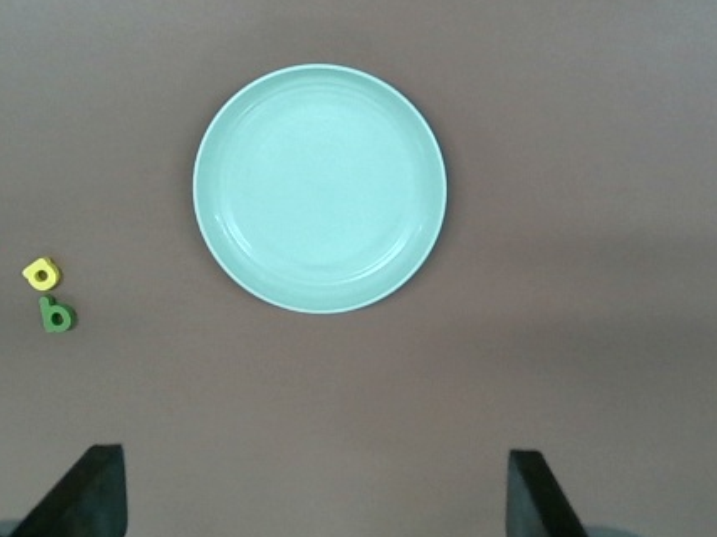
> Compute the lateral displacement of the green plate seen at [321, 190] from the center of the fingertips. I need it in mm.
Should be 21 millimeters left.
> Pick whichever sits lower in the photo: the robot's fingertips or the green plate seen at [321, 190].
The robot's fingertips are lower in the photo.
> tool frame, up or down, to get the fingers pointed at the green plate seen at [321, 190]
Go up.
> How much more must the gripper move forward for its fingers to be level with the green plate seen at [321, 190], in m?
Still 0.372 meters.
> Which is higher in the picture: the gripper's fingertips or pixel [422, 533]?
The gripper's fingertips are higher in the picture.
